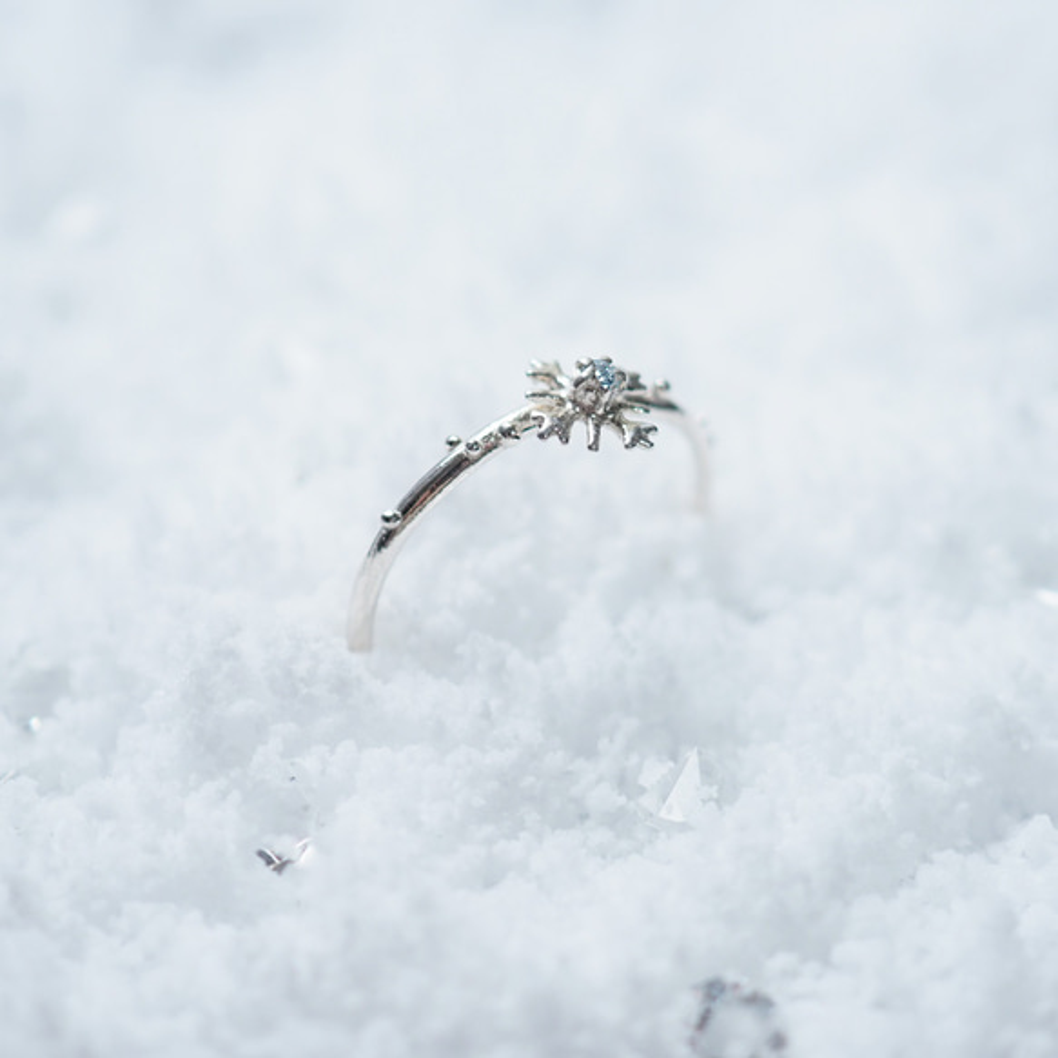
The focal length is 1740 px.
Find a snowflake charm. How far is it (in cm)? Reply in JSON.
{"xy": [590, 401], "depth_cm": 8.0}
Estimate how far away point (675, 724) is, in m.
0.08
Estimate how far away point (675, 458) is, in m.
0.09
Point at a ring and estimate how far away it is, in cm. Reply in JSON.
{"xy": [547, 420], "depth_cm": 7.9}
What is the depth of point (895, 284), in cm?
9.9
